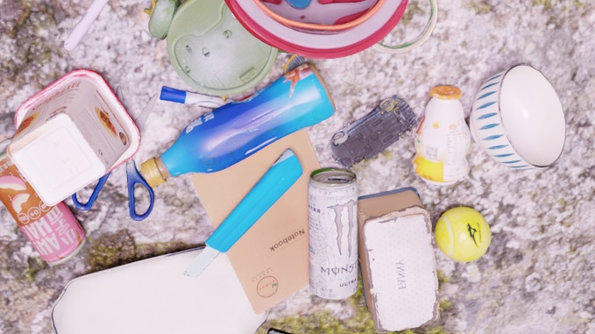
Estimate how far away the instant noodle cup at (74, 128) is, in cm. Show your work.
Endpoints: (17, 169), (120, 101)
Actual size ≈ 13.0 cm
Apparent size = √((120 − 17)² + (169 − 101)²) = 123 px
Focal length ≈ 800 px
Depth = focal length × actual size / apparent size = 800 × 13.0 / 123 = 84.6 cm
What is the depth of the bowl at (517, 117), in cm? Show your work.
Endpoints: (517, 65), (517, 169)
Actual size ≈ 11.6 cm
Apparent size = 169 − 65 = 104 px
Depth = focal length × actual size / apparent size = 800 × 11.6 / 104 = 89.2 cm
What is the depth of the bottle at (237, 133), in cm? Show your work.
Endpoints: (142, 176), (325, 85)
Actual size ≈ 22.2 cm
Apparent size = √((325 − 142)² + (176 − 85)²) = 204 px
Depth = focal length × actual size / apparent size = 800 × 22.2 / 204 = 87.1 cm
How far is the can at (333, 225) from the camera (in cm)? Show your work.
Endpoints: (333, 168), (333, 299)
Actual size ≈ 15.4 cm
Apparent size = 299 − 168 = 131 px
Depth = focal length × actual size / apparent size = 800 × 15.4 / 131 = 94.0 cm
